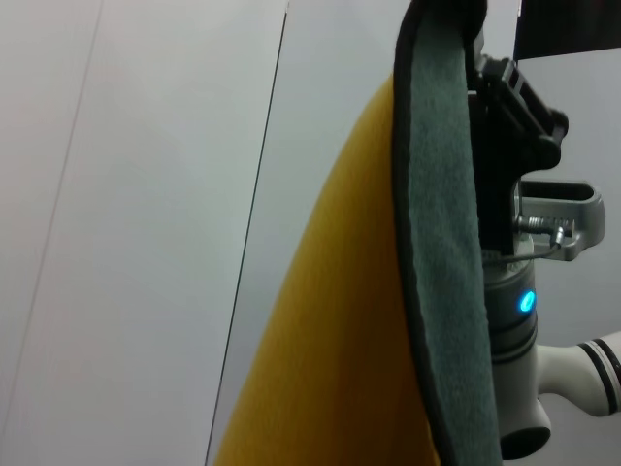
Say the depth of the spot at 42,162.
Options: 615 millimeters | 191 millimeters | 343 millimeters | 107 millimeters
615 millimeters
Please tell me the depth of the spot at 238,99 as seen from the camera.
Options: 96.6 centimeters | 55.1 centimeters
96.6 centimeters
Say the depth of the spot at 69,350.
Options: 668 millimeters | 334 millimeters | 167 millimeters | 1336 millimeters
668 millimeters
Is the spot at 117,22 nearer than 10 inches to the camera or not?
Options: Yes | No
No
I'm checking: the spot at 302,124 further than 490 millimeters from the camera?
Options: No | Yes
Yes
